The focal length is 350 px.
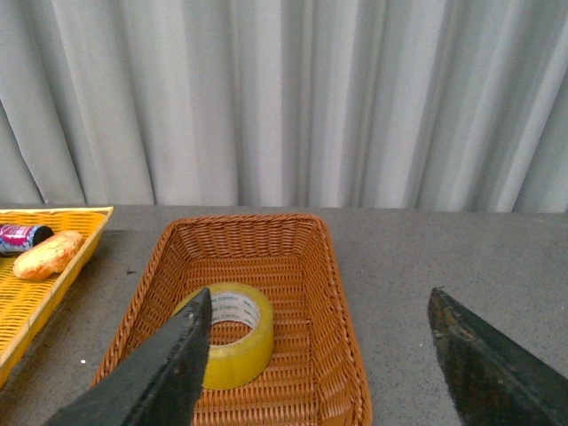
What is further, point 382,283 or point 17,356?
point 382,283

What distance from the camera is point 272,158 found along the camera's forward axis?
68.5 centimetres

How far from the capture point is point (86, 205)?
0.738 m

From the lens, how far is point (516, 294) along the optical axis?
19.96 inches

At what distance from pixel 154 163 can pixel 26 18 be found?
0.296 metres

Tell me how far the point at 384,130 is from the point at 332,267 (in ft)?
1.124

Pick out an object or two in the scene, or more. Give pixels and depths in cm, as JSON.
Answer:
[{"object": "brown basket", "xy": [293, 240], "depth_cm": 56.1}, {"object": "tape", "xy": [244, 355], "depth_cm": 34.3}]

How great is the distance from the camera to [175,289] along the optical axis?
1.577 ft

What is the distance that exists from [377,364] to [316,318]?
0.086 m

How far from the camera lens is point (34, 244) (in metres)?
0.541

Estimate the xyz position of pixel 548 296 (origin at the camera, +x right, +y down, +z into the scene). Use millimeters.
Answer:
(378, 114, 502)

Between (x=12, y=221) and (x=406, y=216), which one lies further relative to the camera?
(x=406, y=216)

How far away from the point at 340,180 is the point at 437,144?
202 mm

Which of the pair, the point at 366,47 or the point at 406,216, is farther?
the point at 406,216

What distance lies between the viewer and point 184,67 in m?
0.583

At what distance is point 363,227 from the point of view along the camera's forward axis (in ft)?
2.177

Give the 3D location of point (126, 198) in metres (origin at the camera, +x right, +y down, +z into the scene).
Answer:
(-0.326, -0.039, 0.726)

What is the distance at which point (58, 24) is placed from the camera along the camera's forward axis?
0.544 m
